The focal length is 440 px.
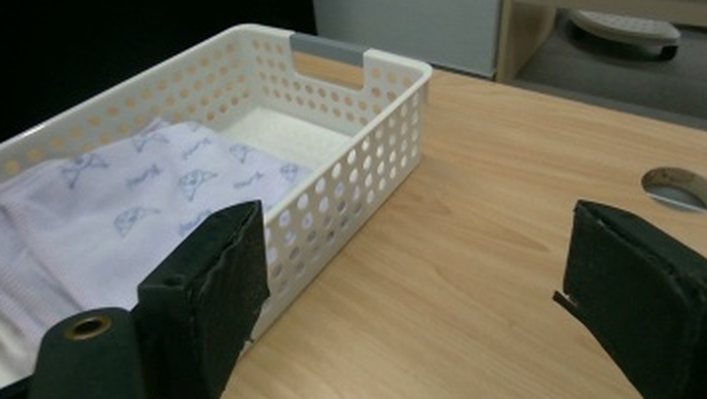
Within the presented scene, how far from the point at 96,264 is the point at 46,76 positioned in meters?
0.834

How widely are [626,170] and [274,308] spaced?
0.277 meters

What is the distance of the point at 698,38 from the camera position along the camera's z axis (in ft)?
5.153

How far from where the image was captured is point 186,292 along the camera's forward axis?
0.211 feet

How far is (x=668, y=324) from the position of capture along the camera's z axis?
6.5 centimetres

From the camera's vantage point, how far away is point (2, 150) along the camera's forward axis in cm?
29.5

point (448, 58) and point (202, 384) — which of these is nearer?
point (202, 384)

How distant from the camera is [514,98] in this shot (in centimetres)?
41.1

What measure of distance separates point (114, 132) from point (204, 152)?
0.235ft

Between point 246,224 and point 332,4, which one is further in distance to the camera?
point 332,4

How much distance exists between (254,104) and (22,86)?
0.706 m

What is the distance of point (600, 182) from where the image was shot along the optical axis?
1.033 feet

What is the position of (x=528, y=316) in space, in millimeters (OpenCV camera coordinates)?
(101, 68, 246)

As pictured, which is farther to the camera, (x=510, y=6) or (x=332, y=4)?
(x=332, y=4)

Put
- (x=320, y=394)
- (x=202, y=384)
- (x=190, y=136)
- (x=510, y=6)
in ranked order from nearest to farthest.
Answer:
(x=202, y=384)
(x=320, y=394)
(x=190, y=136)
(x=510, y=6)

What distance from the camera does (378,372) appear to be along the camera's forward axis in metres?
0.234

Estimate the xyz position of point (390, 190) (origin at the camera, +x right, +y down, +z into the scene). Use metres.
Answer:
(0.028, -0.007, 0.324)

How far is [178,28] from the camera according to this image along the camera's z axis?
3.582 feet

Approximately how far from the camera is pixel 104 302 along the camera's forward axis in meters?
0.253

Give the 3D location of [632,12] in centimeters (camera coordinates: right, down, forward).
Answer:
(74.6, -50.0, 111.1)

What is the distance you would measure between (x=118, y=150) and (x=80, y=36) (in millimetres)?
786

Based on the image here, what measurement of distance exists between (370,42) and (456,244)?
1412mm

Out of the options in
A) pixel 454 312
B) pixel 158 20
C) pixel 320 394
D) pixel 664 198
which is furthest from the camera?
pixel 158 20
